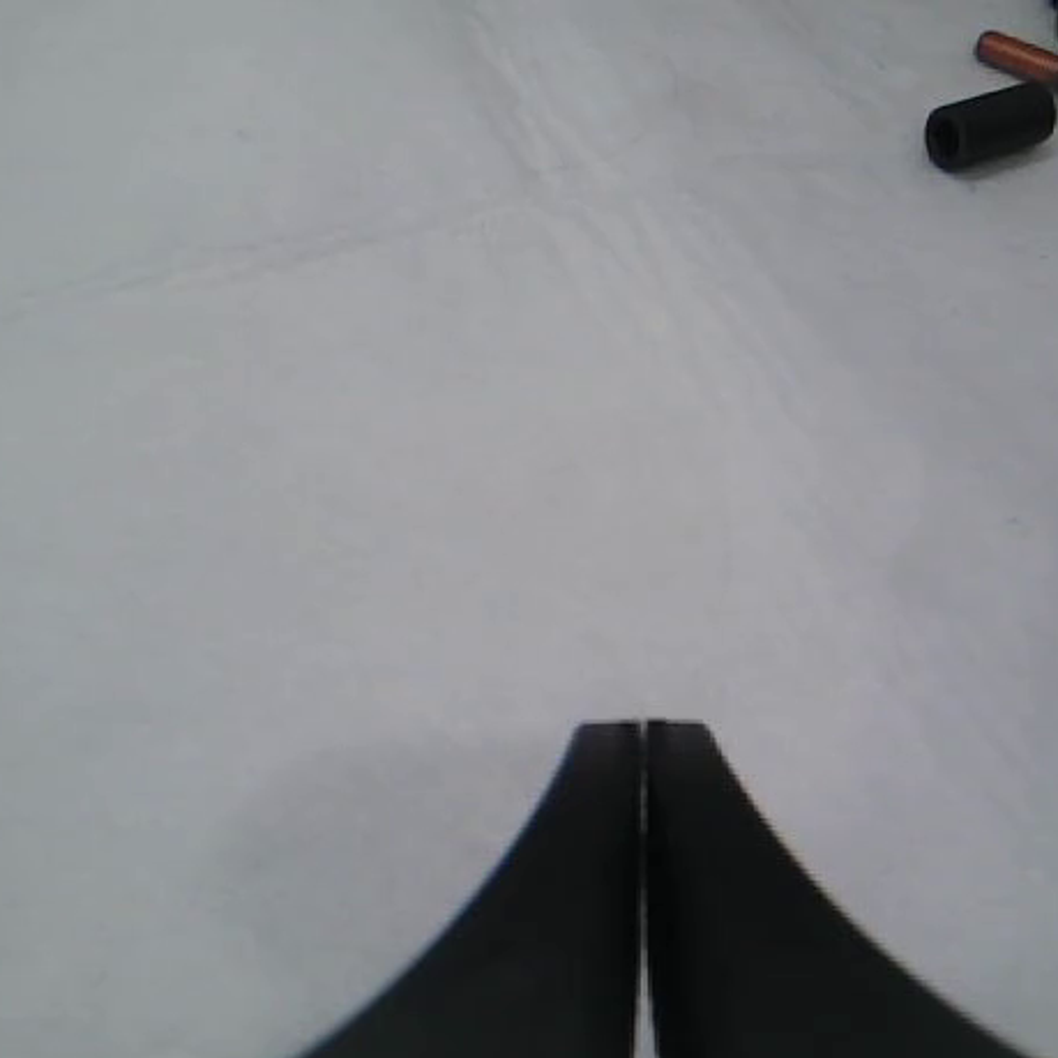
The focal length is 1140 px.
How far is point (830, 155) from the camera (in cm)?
33.7
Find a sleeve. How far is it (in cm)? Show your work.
Location: (992, 127)
Endpoints: (927, 147), (1055, 108)
Size in the image = sqrt((1055 - 927)**2 + (147 - 108)**2) = 134 px
True size ~ 3.9 cm
Distance = focal length * true size / size in the image = 1140 * 3.9 / 134 = 33.2 cm
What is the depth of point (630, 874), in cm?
9.0
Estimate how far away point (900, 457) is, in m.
0.27
